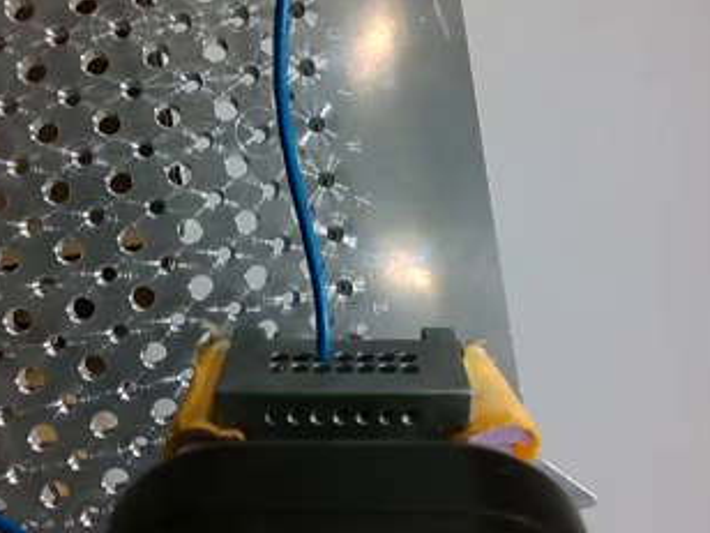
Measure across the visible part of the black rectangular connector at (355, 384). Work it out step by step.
Physical size ≈ 3.8 cm
Endpoints: (220, 384), (469, 384)
Apparent size = 469 − 220 = 249 px
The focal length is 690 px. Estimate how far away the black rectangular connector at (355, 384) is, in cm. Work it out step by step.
Depth = focal length × physical size ÷ apparent size = 690 × 3.8 ÷ 249 = 10.5 cm
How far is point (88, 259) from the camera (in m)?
0.233
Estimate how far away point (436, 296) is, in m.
0.259
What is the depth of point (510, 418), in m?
0.107
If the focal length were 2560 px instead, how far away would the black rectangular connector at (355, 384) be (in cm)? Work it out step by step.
Depth = focal length × physical size ÷ apparent size = 2560 × 3.8 ÷ 249 = 39.1 cm
